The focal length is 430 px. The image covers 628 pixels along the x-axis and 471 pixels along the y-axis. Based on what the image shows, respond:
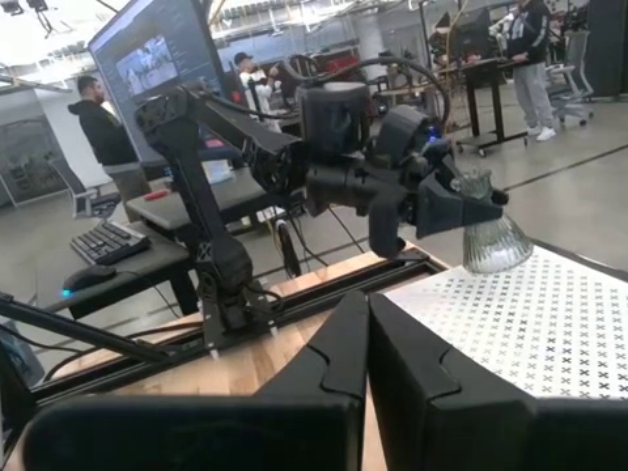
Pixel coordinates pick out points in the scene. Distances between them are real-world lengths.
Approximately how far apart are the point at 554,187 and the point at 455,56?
2002mm

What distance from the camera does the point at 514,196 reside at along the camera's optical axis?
3.311 m

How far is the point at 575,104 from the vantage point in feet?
15.901

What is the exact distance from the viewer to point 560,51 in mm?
4692

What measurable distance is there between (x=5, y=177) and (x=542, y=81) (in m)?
5.958

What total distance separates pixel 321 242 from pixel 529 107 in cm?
282.1

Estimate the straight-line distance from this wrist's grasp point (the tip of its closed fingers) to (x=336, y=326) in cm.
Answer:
2.8

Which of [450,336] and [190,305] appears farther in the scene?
[190,305]

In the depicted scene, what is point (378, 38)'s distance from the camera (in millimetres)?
5185

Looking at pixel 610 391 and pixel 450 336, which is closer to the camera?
pixel 610 391

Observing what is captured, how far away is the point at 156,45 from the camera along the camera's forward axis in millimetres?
1090

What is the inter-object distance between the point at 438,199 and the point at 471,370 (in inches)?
13.40

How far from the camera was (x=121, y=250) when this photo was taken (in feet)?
3.744

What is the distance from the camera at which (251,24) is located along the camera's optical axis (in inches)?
196.71

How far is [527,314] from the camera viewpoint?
1.212 ft

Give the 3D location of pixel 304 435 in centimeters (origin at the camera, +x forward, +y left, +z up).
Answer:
(3.5, 0.1, -1.6)

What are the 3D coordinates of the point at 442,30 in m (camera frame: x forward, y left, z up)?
(4.539, -1.391, 2.208)

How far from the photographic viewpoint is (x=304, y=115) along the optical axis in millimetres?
451

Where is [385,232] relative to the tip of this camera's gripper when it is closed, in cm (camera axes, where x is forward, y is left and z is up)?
(28.4, -5.2, 2.2)

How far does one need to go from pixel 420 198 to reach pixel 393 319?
0.318 meters

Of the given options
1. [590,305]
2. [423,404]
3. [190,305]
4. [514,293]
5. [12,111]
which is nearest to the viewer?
[423,404]

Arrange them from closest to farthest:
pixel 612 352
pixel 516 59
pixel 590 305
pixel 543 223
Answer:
pixel 612 352, pixel 590 305, pixel 543 223, pixel 516 59

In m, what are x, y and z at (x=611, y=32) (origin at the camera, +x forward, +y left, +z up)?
(4.675, -3.362, 2.298)

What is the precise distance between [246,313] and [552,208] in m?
2.863

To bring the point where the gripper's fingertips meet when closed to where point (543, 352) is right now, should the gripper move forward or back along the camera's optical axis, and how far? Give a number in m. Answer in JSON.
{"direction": "forward", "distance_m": 0.213}

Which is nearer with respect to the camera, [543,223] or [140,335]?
[140,335]

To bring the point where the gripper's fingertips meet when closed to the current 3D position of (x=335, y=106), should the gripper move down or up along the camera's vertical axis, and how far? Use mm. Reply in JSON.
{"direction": "up", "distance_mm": 146}
